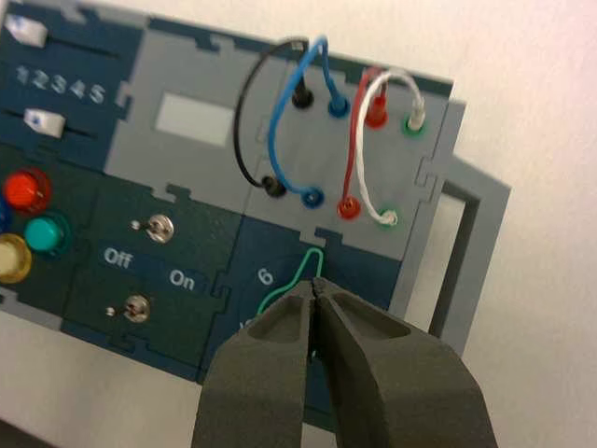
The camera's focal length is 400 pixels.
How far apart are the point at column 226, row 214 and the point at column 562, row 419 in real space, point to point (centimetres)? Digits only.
29.0
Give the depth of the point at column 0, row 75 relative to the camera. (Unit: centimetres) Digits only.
26.5
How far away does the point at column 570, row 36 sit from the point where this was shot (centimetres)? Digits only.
30.4
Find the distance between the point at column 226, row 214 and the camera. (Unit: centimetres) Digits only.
24.3
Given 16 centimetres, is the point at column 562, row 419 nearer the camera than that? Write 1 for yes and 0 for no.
0
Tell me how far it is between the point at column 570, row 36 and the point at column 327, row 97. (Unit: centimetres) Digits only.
21.0
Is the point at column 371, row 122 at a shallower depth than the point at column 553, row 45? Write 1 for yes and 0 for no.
1
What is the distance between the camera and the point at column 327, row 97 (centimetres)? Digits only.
23.8
